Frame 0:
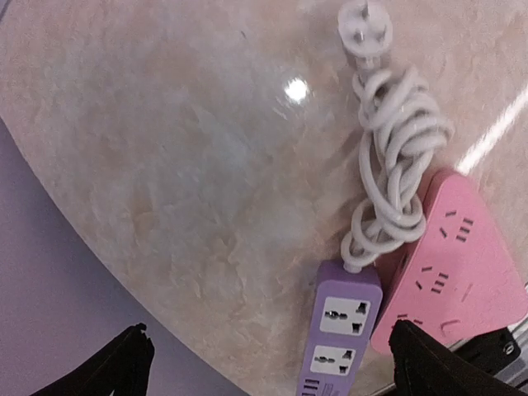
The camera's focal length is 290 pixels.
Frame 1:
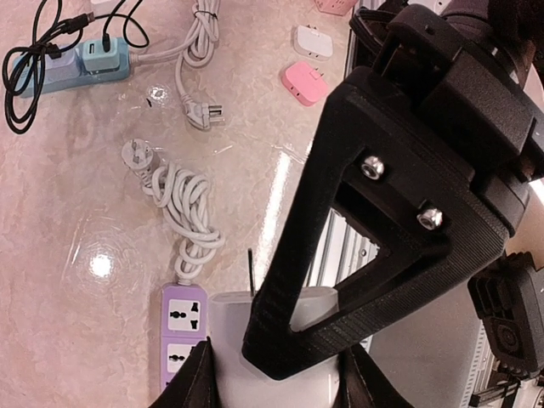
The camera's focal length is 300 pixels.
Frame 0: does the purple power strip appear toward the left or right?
right

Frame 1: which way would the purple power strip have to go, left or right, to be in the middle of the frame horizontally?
right

